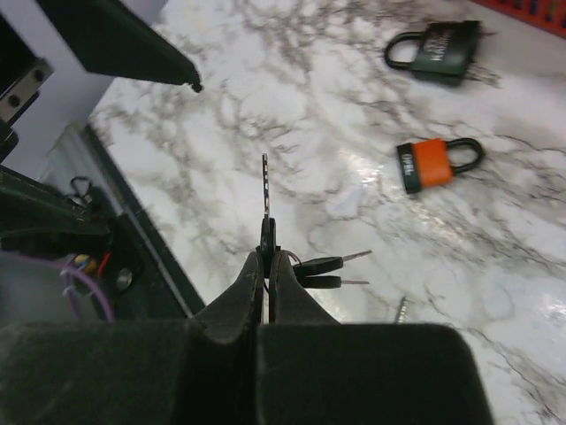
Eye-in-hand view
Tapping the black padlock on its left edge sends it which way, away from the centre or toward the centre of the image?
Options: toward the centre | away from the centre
away from the centre
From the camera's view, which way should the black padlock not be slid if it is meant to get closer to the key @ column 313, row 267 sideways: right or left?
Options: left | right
right
